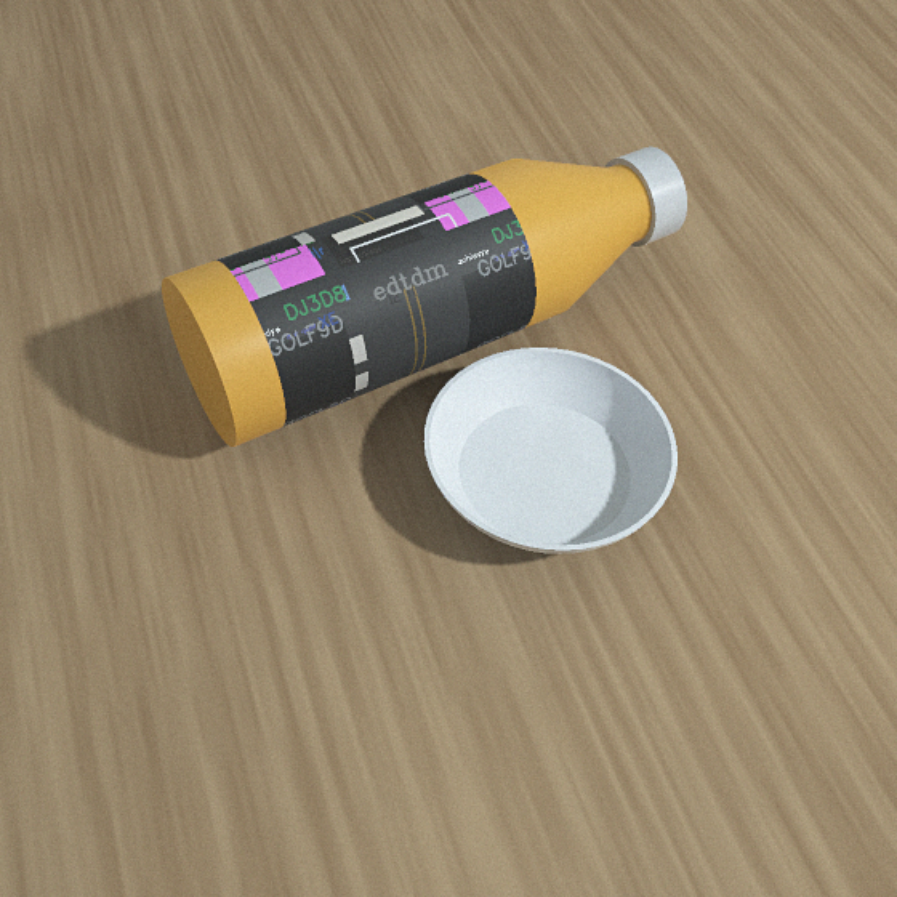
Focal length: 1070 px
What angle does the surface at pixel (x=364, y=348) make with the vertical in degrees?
around 20°

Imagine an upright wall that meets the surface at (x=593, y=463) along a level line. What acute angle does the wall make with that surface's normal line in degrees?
around 0°

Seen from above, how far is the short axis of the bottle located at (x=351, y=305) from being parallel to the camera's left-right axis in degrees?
around 56°

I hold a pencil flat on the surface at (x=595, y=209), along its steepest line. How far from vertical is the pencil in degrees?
around 48°

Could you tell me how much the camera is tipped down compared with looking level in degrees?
around 53°

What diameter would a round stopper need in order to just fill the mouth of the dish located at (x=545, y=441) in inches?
around 3 in

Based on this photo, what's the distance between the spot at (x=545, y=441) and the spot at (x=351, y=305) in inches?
around 3 in

